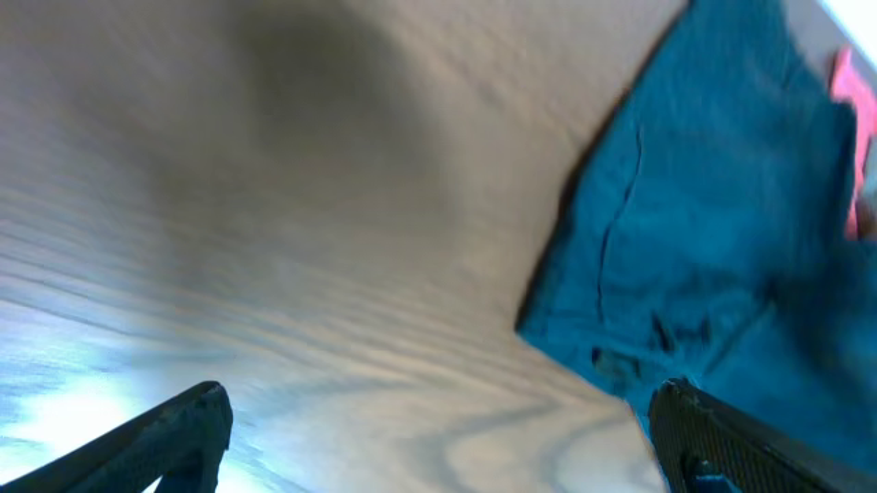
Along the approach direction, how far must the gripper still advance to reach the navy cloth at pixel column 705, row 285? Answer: 0.262 meters
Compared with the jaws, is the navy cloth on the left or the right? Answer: Right
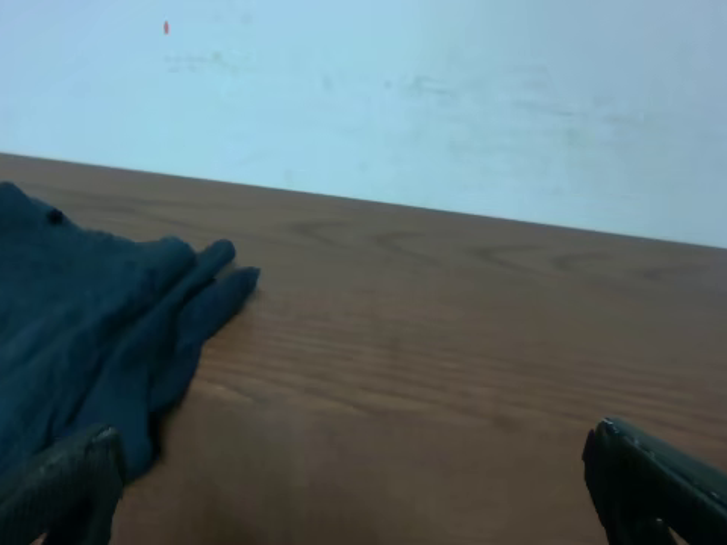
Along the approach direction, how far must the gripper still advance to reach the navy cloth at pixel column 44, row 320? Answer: 0.187 meters
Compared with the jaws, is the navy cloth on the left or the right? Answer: Left
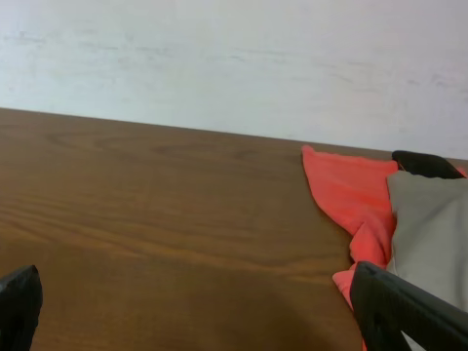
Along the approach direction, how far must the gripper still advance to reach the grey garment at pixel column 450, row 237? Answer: 0.171 meters
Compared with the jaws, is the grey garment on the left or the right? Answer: Right
